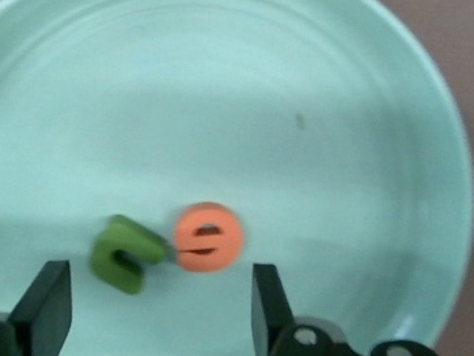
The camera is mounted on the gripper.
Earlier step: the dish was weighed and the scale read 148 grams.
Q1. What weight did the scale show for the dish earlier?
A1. The scale showed 148 grams.

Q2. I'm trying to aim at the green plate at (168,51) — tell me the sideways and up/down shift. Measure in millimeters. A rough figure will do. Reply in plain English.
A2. Go 1 millimeter right and 76 millimeters up.

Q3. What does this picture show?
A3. A robot gripper is above a pale blue-green dish that holds a green letter-shaped piece and an orange piece shaped like the letter e.

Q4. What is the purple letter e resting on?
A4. The e is orange, not purple; it's resting on a pale blue-green dish.

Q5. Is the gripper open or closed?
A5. It is open.

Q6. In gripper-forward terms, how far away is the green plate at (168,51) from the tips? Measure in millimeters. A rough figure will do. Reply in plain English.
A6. Something like 25 millimeters.

